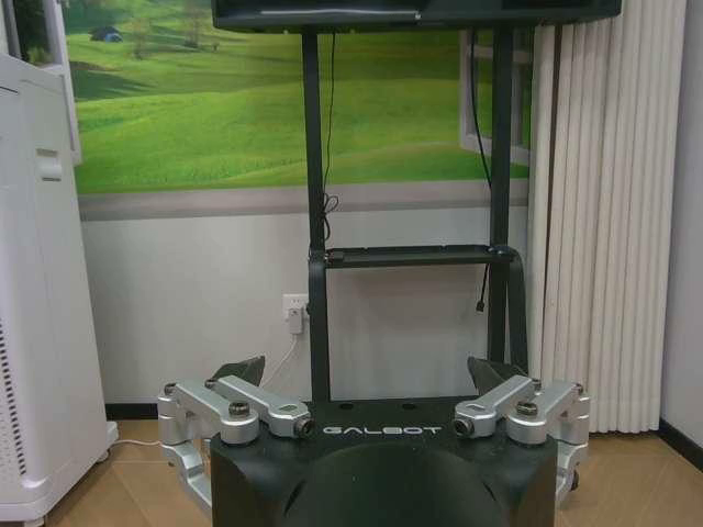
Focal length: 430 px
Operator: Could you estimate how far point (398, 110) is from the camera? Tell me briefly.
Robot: From where the picture was taken, point (398, 110) is about 1270 millimeters away.
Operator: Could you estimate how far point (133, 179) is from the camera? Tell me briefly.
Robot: From where the picture was taken, point (133, 179) is about 1331 millimeters away.
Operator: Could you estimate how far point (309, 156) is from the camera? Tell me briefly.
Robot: From where the picture was taken, point (309, 156) is about 1173 millimeters away.
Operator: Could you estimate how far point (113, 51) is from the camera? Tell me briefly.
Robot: From where the picture was taken, point (113, 51) is about 1263 millimeters away.
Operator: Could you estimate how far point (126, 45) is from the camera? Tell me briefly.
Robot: From where the picture was taken, point (126, 45) is about 1260 millimeters away.
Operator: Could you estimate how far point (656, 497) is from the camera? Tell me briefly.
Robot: From where the picture was taken, point (656, 497) is about 1047 millimeters away.
